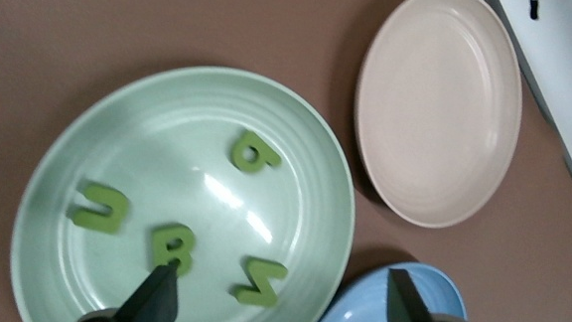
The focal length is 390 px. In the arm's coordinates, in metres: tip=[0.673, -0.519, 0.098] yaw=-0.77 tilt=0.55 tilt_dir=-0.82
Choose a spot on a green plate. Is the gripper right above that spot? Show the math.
Green plate: at (157, 143)
Spot straight below the gripper: (211, 226)
Gap right in the image ≈ -0.031 m
Gap up in the image ≈ 0.056 m
Image right, in the arm's axes = (cos(yaw), sin(yaw)) = (cos(-0.77), sin(-0.77)) = (0.718, -0.696)
Image up, in the arm's axes = (-sin(yaw), cos(yaw)) = (0.696, 0.718)
Move = gap right × image right + gap up × image up = -0.031 × (0.718, -0.696) + 0.056 × (0.696, 0.718) = (0.017, 0.062) m
Target = tip + move = (0.673, -0.519) + (0.017, 0.062) = (0.690, -0.457) m
Length of the move = √(0.017² + 0.062²) = 0.064 m
Lined up (within 0.02 m)? 0.064 ≥ 0.02, so no
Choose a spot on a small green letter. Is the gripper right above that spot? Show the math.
Small green letter: at (172, 241)
Spot straight below the gripper: (211, 226)
Gap right in the image ≈ -0.026 m
Gap up in the image ≈ -0.004 m
Image right, in the arm's axes = (cos(yaw), sin(yaw)) = (cos(-0.77), sin(-0.77)) = (0.718, -0.696)
Image up, in the arm's axes = (-sin(yaw), cos(yaw)) = (0.696, 0.718)
Move = gap right × image right + gap up × image up = -0.026 × (0.718, -0.696) + (-0.004) × (0.696, 0.718) = (-0.021, 0.015) m
Target = tip + move = (0.673, -0.519) + (-0.021, 0.015) = (0.652, -0.504) m
Length of the move = √((-0.021)² + 0.015²) = 0.026 m
Lined up (within 0.02 m)? 0.026 ≥ 0.02, so no
